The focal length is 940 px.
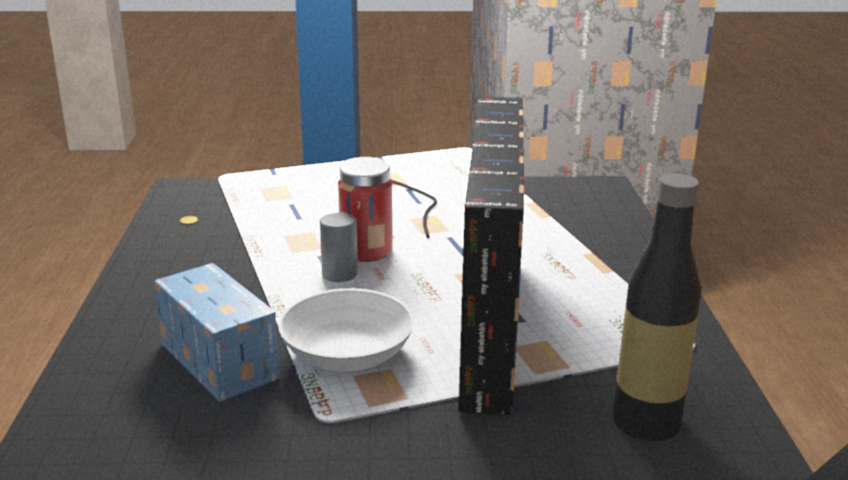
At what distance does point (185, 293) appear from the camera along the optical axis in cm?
89.6

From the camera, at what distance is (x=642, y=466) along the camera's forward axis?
0.785m

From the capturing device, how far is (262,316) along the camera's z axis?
2.818 ft

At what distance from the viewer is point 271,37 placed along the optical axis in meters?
4.882

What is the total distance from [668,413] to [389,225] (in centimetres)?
42.6

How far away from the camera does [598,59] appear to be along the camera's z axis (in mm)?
2072

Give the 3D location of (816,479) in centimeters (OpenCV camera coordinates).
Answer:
(27.8, 17.0, 66.7)

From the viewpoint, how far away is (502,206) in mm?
760

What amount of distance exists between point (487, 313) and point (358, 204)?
0.323m

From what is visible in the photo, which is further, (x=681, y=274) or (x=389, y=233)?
(x=389, y=233)

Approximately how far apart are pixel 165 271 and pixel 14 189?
2.162 meters

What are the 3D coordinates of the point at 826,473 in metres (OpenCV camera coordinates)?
(0.283, 0.164, 0.661)

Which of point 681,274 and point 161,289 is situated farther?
point 161,289

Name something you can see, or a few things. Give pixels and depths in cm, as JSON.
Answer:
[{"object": "jar", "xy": [368, 205], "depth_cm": 107.8}, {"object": "box", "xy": [218, 330], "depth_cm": 83.5}]

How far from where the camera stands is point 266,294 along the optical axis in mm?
1042

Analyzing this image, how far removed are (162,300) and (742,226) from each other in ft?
7.311

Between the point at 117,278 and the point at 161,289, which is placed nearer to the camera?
the point at 161,289

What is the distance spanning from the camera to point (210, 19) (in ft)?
17.237
